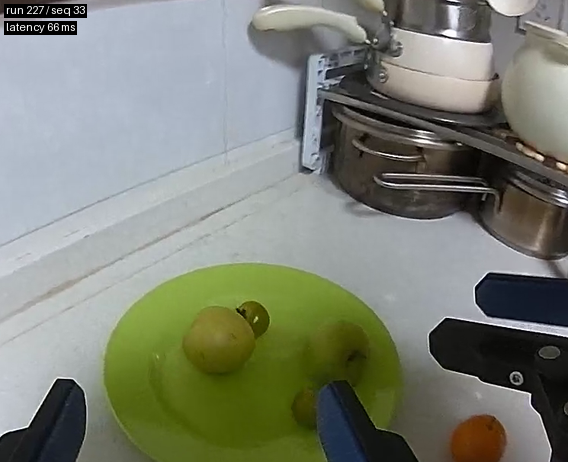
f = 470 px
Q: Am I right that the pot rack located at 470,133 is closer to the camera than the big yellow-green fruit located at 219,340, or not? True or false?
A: false
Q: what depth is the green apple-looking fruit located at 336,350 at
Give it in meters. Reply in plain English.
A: Somewhere near 0.315 m.
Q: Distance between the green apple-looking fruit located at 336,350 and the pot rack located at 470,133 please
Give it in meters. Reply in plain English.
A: Best guess: 0.307 m.
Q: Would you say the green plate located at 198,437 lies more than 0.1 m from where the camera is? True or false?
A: true
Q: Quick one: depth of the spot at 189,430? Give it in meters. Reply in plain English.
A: 0.287 m from the camera.
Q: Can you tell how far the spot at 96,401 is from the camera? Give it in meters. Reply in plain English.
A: Approximately 0.308 m.
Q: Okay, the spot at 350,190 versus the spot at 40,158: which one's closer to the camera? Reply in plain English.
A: The nearer one is the spot at 40,158.
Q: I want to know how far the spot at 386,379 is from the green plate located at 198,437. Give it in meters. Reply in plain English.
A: Roughly 0.143 m.
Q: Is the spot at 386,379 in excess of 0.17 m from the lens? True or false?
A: true
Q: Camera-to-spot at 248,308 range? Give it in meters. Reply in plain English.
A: Close to 0.368 m.
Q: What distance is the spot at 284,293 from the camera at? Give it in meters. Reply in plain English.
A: 0.412 m from the camera.
